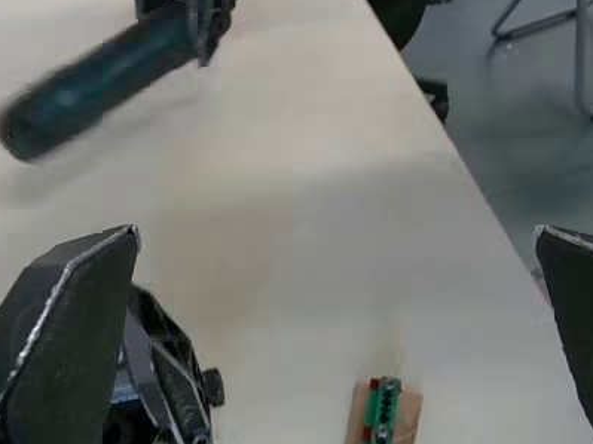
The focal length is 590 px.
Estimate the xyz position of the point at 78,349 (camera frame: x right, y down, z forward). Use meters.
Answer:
(-0.028, 0.016, 0.074)

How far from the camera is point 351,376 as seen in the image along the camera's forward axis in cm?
24.8

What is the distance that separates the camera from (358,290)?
0.912 feet

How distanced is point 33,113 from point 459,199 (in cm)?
22.8

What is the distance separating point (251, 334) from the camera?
0.268m

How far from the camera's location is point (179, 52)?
12.75 inches

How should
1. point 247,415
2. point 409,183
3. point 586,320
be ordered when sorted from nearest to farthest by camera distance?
1. point 586,320
2. point 247,415
3. point 409,183

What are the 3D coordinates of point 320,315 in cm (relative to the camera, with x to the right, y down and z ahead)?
(1.1, 4.3, 27.1)

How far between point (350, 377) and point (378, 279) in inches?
2.08

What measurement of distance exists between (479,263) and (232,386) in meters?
0.128

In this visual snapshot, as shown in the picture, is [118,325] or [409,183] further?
[409,183]

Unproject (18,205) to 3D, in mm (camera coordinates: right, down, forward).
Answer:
(-161, -9, 339)

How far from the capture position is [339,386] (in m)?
0.246

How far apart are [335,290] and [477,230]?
7.9 centimetres

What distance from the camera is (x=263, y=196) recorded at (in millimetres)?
327

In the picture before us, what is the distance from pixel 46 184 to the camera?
34.8 cm

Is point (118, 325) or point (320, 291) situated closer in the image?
point (118, 325)

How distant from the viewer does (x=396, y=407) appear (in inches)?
9.10

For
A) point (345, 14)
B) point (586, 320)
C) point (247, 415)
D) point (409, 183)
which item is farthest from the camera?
point (345, 14)

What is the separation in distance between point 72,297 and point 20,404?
1.5cm

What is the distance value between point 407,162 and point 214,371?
0.163 m

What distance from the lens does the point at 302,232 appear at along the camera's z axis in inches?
12.12

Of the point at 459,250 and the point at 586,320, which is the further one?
the point at 459,250
